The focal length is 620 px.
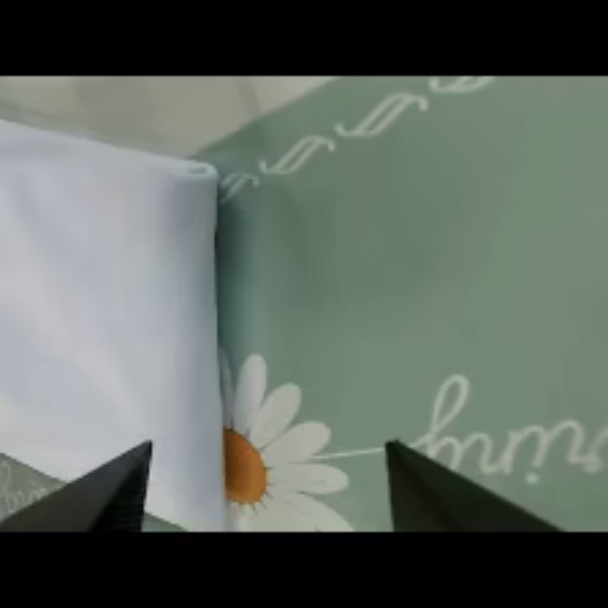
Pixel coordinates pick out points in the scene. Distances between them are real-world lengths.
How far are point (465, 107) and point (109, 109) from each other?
15.7 centimetres

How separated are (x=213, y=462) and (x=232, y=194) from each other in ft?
0.405

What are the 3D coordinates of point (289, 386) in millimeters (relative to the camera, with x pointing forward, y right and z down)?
(268, 11, 21)

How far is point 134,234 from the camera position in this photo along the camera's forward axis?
0.866ft

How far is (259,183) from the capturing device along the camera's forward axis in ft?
0.806

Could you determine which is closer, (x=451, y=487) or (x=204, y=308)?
(x=451, y=487)

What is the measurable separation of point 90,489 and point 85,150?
0.172m

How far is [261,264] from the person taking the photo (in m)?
0.256

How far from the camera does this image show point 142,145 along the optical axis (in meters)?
0.271

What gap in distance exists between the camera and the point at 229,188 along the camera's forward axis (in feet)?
0.835

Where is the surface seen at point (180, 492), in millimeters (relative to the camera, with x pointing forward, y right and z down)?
(294, -39, 73)

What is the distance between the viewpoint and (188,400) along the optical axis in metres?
0.278

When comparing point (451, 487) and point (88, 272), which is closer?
point (451, 487)

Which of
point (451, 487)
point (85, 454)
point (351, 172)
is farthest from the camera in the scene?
point (85, 454)

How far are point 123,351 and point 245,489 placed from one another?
8.7cm

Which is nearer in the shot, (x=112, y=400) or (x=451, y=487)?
(x=451, y=487)

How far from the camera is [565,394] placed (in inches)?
8.06

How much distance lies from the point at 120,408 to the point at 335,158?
15.9 centimetres

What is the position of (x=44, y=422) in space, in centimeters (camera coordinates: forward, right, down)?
(34.8, -12.2, 4.7)

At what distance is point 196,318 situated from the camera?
26.6 cm

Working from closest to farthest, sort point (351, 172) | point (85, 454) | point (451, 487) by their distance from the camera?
point (451, 487)
point (351, 172)
point (85, 454)

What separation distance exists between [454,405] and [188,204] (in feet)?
0.421

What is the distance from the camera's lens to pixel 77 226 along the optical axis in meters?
0.283
